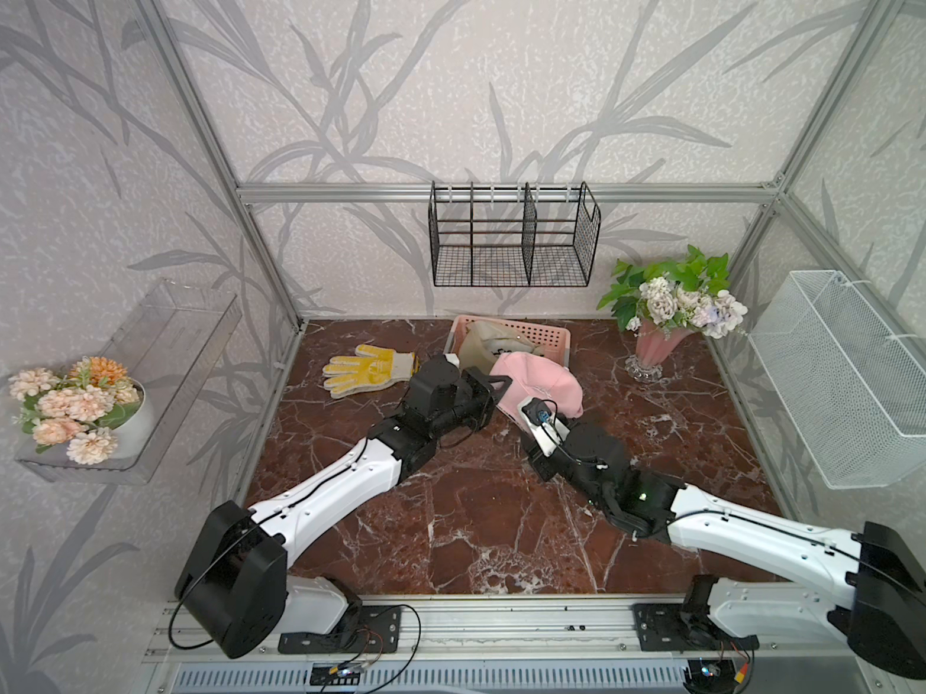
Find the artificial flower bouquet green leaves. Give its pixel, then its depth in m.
(662, 295), 0.855 m
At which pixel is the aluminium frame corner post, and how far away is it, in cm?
(751, 245), 105.7 cm
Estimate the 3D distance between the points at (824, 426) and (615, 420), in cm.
43.4
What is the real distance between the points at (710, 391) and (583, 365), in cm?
31.5
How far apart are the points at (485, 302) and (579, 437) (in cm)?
71.2
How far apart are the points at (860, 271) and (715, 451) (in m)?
0.443
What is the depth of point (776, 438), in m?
1.014
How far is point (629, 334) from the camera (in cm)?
91.1
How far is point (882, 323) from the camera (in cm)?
70.2
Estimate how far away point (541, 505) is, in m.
0.892
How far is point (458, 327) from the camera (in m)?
1.117
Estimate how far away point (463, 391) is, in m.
0.699
